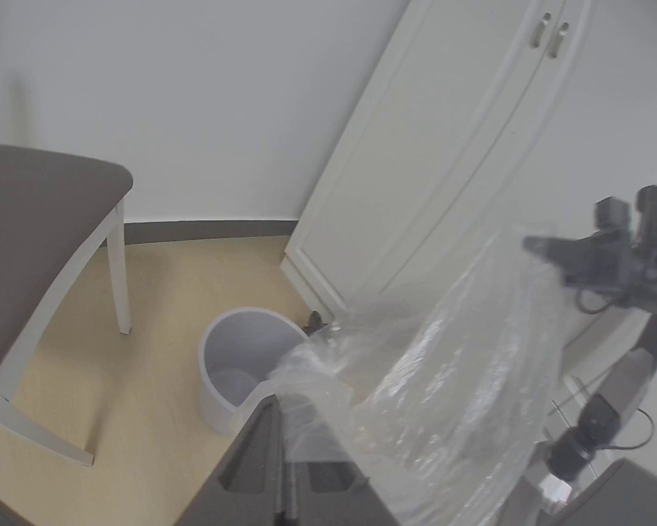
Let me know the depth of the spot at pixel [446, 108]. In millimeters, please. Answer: 517
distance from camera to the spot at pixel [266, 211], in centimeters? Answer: 103.1
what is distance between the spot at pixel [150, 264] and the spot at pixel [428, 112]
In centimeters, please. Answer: 93.6
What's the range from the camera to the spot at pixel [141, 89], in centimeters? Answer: 42.3
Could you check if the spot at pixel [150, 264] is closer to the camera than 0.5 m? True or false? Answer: false
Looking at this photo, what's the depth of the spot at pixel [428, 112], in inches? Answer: 21.6
